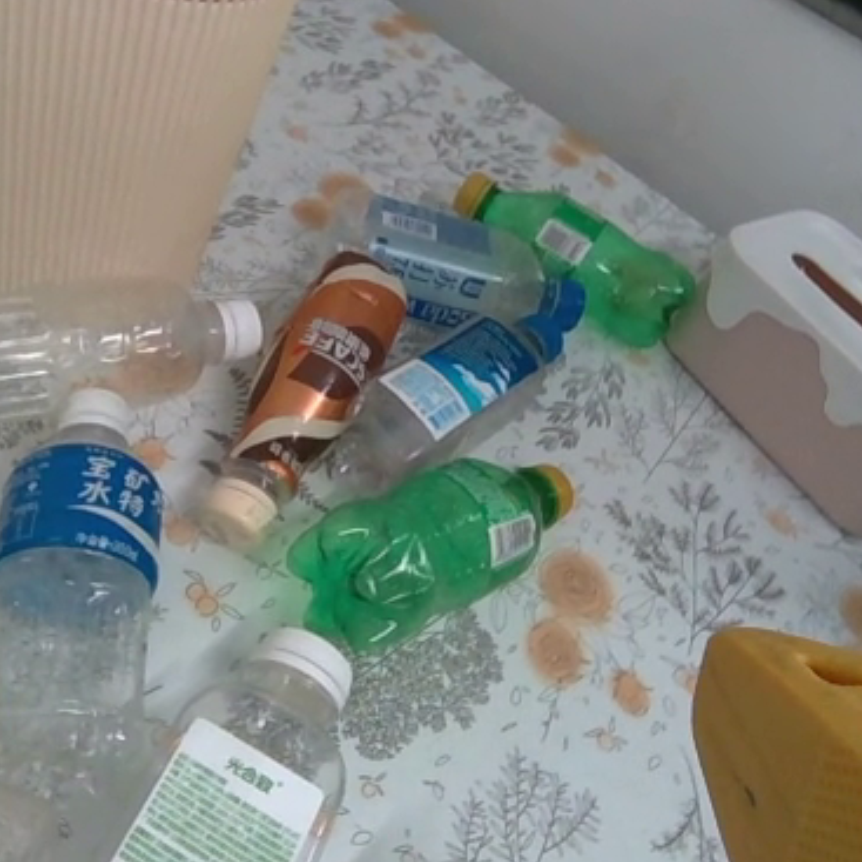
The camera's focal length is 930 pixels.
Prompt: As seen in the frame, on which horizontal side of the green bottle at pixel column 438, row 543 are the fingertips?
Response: Left

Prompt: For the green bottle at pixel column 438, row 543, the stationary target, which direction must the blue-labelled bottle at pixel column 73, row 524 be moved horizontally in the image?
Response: Right

